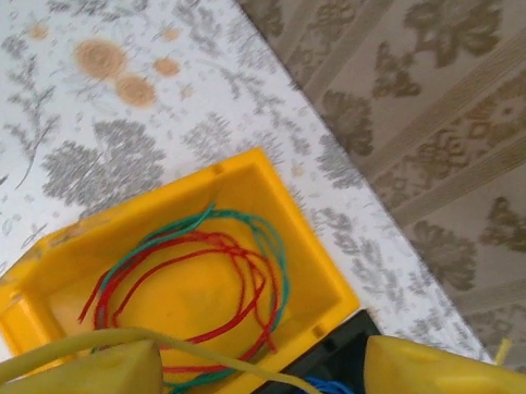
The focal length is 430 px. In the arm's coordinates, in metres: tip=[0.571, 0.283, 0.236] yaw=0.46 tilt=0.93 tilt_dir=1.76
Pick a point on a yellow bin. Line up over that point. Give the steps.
Yellow bin: pixel (36, 300)
Spot straight below the gripper: (149, 385)
Offset right in the picture: about -0.071 m
Offset up in the picture: about 0.043 m
Picture right, in the arm's axes = (cos(yaw), sin(yaw)) = (cos(0.46), sin(0.46)) = (0.896, 0.444)
Picture up, in the arm's axes = (-sin(yaw), cos(yaw)) = (-0.444, 0.896)
Move = offset right * picture right + offset up * picture up = -0.071 * (0.896, 0.444) + 0.043 * (-0.444, 0.896) = (-0.083, 0.007) m
Goal = tip + move = (0.571, 0.283) + (-0.083, 0.007) = (0.488, 0.290) m
Length of the move = sqrt((-0.083)^2 + 0.007^2) = 0.083 m
Lined up before moving (within 0.02 m)? 0.083 >= 0.02, so no
